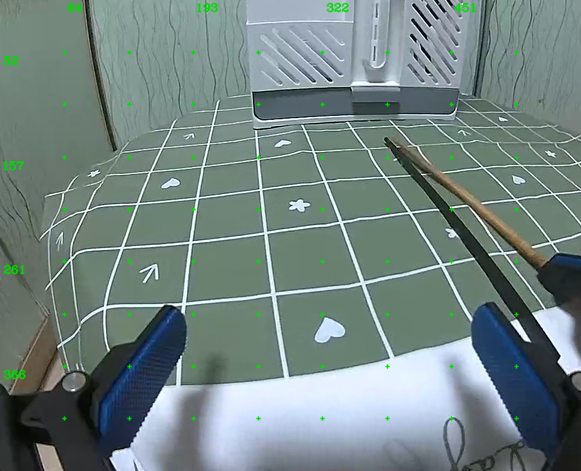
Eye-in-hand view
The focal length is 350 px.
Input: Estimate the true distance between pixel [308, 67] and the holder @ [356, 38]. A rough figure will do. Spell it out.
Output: Six centimetres
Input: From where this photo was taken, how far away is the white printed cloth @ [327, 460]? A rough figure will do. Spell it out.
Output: Eleven centimetres
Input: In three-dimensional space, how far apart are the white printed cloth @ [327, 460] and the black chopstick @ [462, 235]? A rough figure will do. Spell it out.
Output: Sixteen centimetres
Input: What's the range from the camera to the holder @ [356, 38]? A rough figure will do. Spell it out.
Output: Thirty centimetres
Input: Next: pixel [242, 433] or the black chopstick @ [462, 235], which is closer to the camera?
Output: Pixel [242, 433]
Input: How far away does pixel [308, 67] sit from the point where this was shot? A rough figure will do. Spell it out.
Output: Thirty-one centimetres
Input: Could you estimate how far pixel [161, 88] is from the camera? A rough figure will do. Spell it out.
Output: Seventy-three centimetres
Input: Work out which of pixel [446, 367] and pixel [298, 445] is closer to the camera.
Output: Pixel [298, 445]
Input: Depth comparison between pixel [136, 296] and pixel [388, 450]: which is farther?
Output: Pixel [136, 296]
